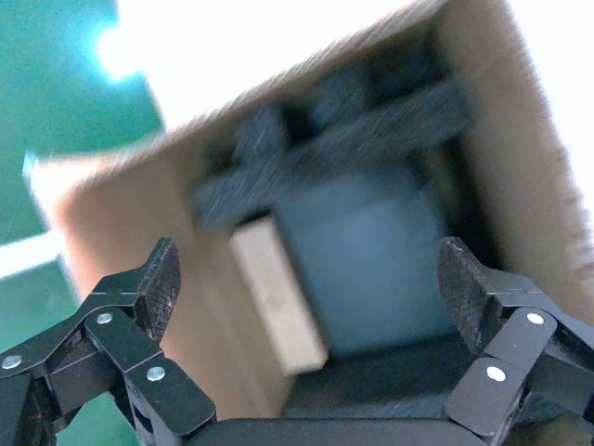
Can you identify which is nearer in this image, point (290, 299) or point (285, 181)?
point (285, 181)

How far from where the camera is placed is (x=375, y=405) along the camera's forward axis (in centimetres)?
38.2

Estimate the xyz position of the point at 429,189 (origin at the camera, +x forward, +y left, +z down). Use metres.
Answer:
(0.440, -0.141, -0.036)

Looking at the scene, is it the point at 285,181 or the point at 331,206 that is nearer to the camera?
the point at 285,181

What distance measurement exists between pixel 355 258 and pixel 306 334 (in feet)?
0.35

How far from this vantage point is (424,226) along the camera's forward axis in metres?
0.45

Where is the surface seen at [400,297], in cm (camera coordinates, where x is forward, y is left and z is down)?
(46.6, -11.7, 8.5)

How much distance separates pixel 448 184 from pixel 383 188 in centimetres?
6.6

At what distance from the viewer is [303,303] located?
1.554 ft

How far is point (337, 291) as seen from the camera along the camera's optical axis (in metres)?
0.48

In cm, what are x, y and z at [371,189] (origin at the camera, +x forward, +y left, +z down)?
(45.3, -8.2, -3.7)

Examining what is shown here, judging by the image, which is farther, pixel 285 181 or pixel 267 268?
pixel 267 268

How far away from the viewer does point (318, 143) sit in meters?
0.33

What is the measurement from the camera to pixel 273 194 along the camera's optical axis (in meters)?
0.35

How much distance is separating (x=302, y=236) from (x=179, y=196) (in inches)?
6.64

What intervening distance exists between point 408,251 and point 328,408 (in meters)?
0.19

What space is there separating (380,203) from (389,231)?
0.03 metres

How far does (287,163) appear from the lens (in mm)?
339

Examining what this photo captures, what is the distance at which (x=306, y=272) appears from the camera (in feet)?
1.59

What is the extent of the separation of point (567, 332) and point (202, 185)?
12.20 inches

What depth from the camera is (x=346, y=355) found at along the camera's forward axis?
486mm
